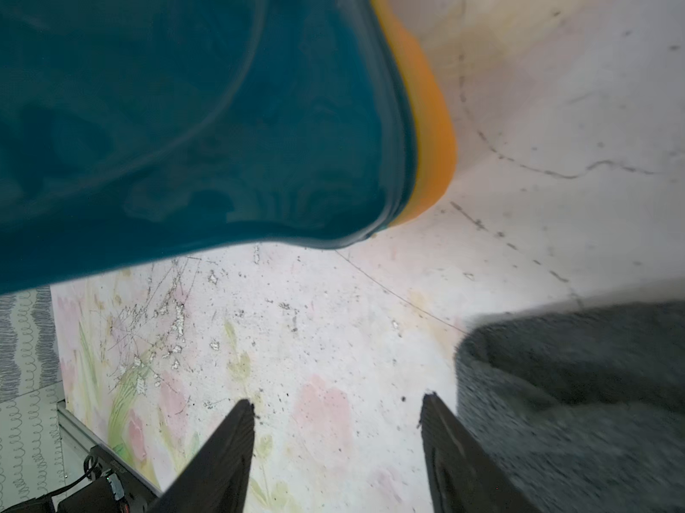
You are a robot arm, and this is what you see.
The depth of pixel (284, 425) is 0.239 m.
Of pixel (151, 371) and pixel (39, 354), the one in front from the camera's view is pixel (151, 371).
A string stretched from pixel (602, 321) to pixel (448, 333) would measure 0.065 m.
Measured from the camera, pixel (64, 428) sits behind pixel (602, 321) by 0.438 m.
